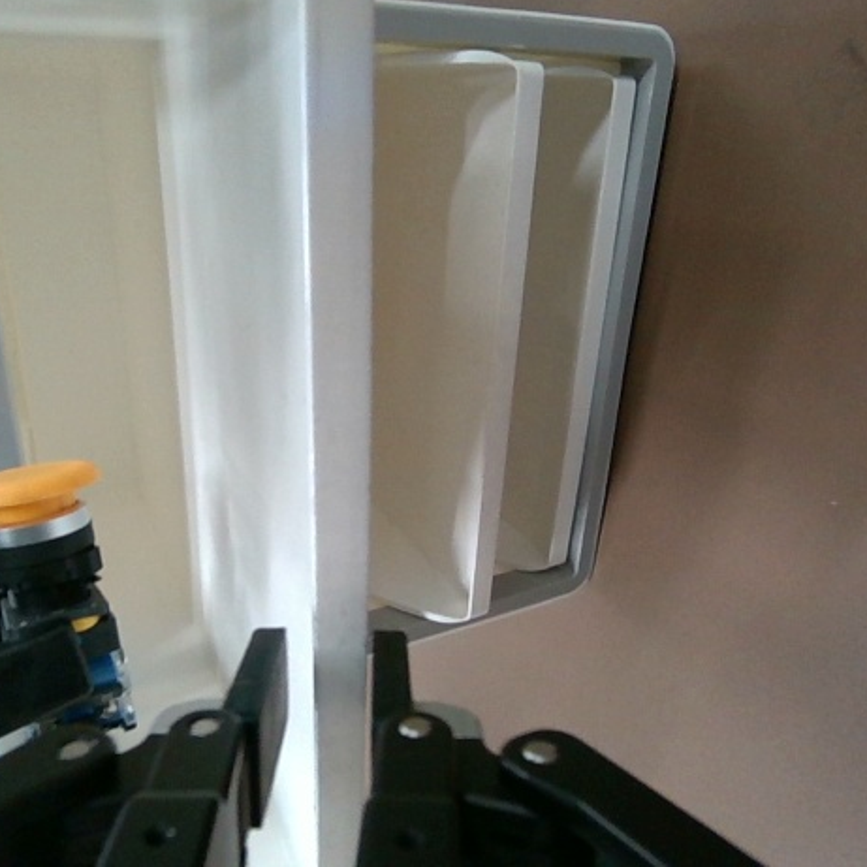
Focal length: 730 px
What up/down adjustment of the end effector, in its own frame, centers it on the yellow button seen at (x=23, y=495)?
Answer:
37 mm up.
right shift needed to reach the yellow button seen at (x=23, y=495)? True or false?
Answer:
False.
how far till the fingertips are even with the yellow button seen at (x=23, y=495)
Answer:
50 mm forward.
